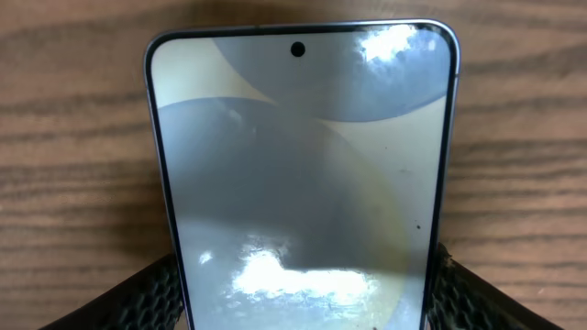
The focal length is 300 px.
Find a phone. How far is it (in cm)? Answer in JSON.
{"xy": [303, 109], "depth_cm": 7.4}
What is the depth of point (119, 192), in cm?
9.1
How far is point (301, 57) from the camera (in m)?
0.07
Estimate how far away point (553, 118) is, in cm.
8.4
